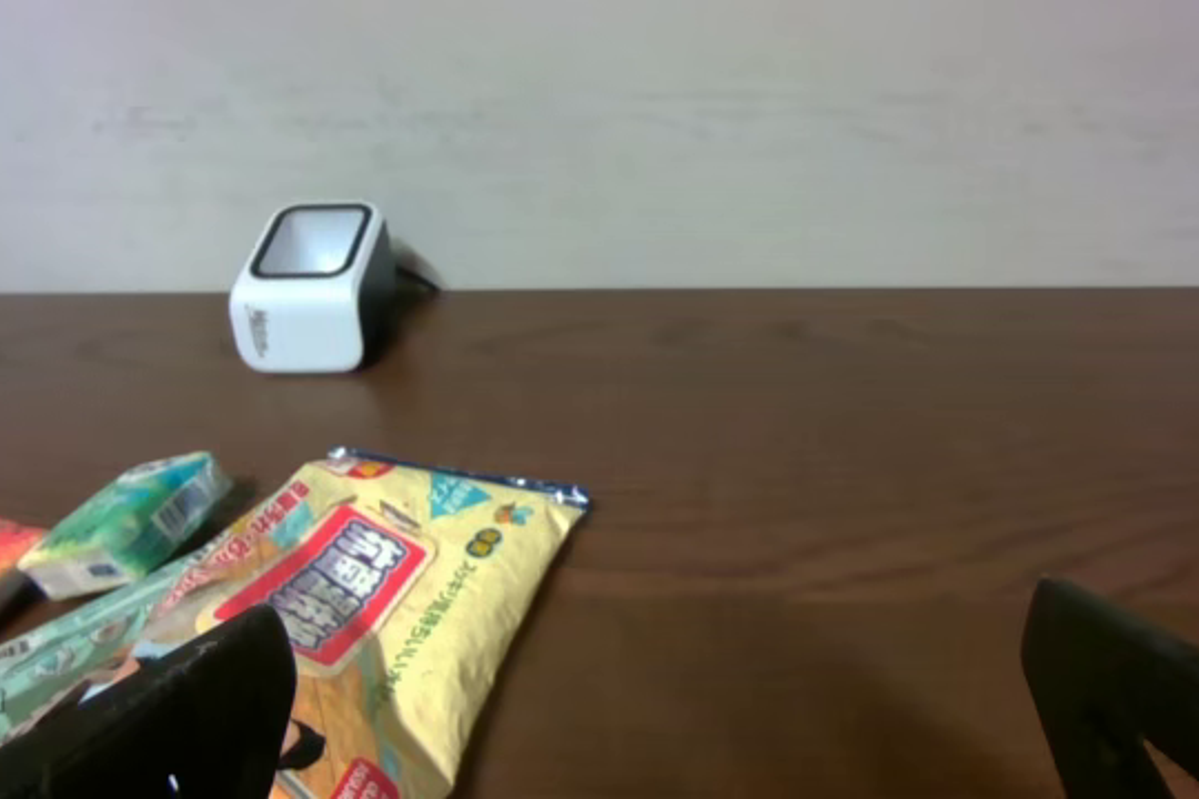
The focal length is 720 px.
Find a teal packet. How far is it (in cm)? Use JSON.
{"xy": [116, 540], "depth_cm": 30.5}
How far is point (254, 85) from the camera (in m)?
0.538
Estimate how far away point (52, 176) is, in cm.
57.6
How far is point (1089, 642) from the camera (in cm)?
8.2
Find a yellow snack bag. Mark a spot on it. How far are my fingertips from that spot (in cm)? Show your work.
Where the fingertips would meet: pixel (638, 661), depth ≈ 9.5 cm
Yellow snack bag: pixel (391, 553), depth ≈ 29.1 cm
Ahead = object depth - fingertip depth = 29.1 - 9.5 = 19.6 cm
Right of the fingertips ≈ -10.0 cm
Down from the fingertips ≈ 2.9 cm
Distance = sqrt(ahead^2 + right^2 + down^2) = sqrt(19.6^2 + (-10.0)^2 + 2.9^2) = 22.2 cm
